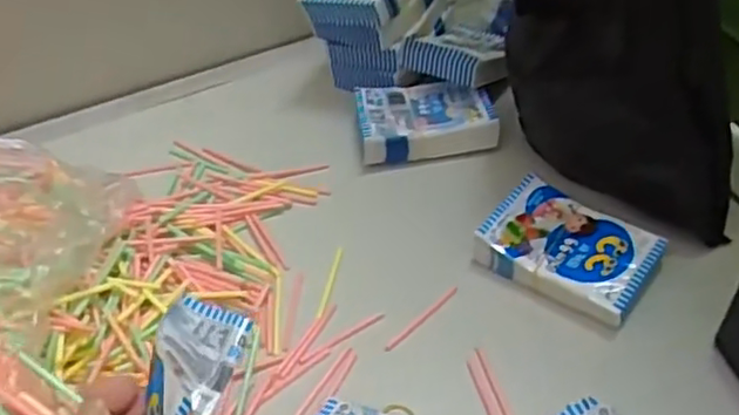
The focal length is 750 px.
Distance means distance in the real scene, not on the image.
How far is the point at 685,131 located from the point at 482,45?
0.235m

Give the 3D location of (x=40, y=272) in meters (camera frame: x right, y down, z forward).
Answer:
(-0.187, 0.037, 0.427)

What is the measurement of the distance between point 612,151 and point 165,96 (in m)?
0.403

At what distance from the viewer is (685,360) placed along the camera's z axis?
0.472 metres

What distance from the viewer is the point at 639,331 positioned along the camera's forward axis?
0.503 metres

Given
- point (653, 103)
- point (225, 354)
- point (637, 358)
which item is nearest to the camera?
point (225, 354)

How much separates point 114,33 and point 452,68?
0.438m

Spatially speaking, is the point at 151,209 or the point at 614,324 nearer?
the point at 614,324

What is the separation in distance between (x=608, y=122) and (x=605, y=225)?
68 millimetres

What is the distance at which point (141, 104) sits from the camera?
68.0 cm

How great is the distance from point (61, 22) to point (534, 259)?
0.607 metres

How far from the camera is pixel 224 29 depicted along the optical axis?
2.900 ft

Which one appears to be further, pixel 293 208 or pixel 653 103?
pixel 293 208

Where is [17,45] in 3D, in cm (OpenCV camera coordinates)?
(-37.9, -17.4, 80.6)

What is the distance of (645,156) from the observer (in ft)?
1.576

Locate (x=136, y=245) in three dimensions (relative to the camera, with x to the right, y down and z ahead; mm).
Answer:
(-159, 26, 512)

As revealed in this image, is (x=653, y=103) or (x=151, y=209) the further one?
(x=151, y=209)

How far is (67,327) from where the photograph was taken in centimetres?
45.7

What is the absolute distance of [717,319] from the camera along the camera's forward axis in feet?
1.463

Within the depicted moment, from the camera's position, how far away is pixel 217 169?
23.88 inches

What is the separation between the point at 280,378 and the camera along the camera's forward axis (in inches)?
18.23

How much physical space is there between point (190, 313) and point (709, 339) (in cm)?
30.6

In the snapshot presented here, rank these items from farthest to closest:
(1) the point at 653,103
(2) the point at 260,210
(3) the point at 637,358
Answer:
(2) the point at 260,210 → (3) the point at 637,358 → (1) the point at 653,103
